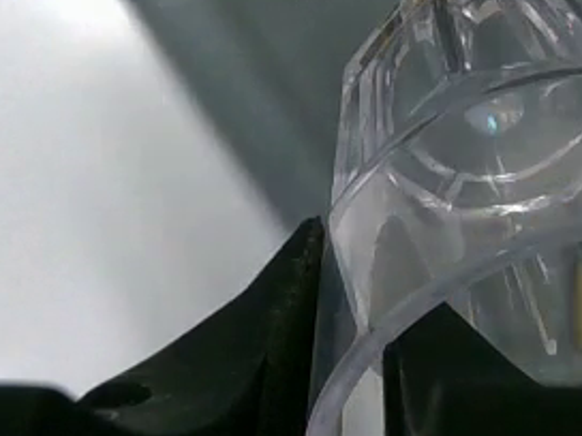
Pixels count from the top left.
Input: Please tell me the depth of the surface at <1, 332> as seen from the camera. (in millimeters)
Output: 351 mm.
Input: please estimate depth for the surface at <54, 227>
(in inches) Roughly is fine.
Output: 14 in.
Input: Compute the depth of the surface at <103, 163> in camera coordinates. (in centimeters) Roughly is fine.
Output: 34 cm.
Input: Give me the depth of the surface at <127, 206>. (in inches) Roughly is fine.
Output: 14 in.
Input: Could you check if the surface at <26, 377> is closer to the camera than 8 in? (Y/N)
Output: N.
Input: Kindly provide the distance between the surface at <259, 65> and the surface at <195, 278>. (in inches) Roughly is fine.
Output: 4 in.
